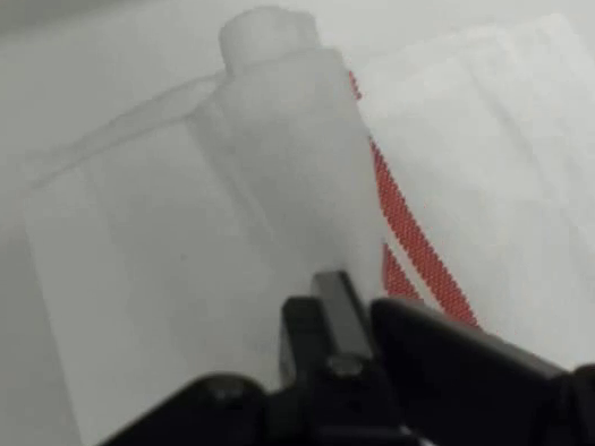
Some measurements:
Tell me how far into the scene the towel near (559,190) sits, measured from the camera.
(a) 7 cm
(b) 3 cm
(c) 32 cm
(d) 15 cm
(c) 32 cm

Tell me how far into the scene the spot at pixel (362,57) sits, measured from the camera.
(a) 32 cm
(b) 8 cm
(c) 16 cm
(a) 32 cm

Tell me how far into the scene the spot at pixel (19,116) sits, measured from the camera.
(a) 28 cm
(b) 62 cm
(a) 28 cm

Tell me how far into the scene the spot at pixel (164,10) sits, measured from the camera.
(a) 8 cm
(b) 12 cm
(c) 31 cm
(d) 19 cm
(c) 31 cm

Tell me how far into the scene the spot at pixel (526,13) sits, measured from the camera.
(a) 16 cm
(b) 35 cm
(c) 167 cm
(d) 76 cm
(b) 35 cm

